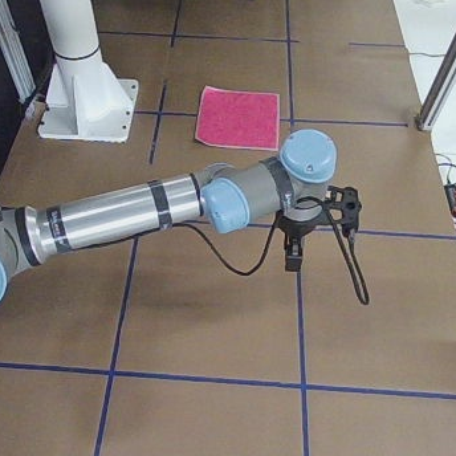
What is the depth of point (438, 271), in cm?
115.9
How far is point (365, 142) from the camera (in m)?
1.410
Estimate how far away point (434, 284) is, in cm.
114.1
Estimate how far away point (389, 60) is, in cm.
163.4
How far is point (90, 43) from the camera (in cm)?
125.5
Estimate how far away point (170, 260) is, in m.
1.177
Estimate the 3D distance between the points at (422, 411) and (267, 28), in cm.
134.5
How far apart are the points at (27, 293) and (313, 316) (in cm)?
65.6
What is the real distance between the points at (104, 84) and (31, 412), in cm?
88.1
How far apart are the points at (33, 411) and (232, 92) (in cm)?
105.7
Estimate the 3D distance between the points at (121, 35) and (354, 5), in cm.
87.3
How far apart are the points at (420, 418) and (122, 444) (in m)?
0.587
